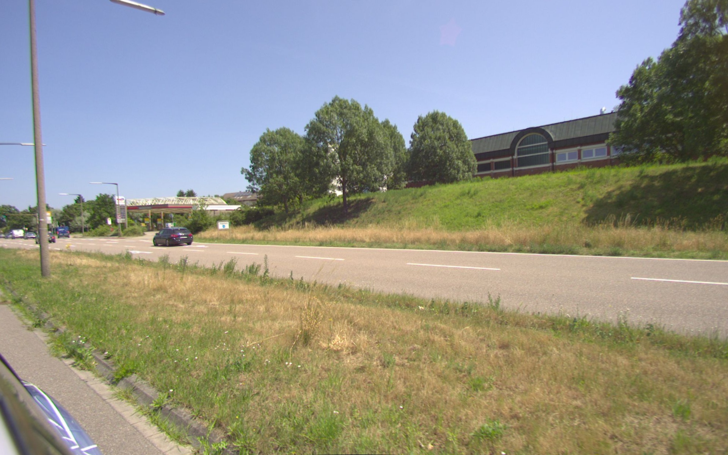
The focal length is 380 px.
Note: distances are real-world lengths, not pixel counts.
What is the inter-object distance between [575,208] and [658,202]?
11.9ft

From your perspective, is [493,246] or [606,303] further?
[493,246]

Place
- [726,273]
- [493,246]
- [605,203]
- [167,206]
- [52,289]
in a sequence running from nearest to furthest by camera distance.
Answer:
1. [726,273]
2. [52,289]
3. [493,246]
4. [605,203]
5. [167,206]

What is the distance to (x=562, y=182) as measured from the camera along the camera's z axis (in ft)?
80.3

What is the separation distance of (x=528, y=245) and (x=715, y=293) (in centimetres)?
816

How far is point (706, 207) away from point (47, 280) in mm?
25565

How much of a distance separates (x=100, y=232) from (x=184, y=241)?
58788 millimetres

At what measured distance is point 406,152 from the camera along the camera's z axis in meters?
46.8

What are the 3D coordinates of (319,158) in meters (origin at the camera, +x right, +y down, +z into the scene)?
(-3.47, -5.83, 33.59)

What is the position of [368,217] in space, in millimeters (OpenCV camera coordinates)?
(911, -728, 33098)

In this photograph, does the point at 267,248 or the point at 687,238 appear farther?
the point at 267,248

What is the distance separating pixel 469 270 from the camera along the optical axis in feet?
34.0

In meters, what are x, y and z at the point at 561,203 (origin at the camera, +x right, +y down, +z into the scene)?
(12.00, -1.30, 22.32)

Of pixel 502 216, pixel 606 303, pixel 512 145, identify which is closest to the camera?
pixel 606 303

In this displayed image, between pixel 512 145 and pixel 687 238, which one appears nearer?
pixel 687 238

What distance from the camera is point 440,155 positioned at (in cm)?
3739

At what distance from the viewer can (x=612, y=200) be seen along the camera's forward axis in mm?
20628

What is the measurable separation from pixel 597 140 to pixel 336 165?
998 inches

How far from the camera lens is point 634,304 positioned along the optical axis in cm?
613

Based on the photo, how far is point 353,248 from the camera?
19380 mm

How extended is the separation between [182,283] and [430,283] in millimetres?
5656

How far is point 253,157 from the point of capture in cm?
4007

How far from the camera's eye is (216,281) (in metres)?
8.89
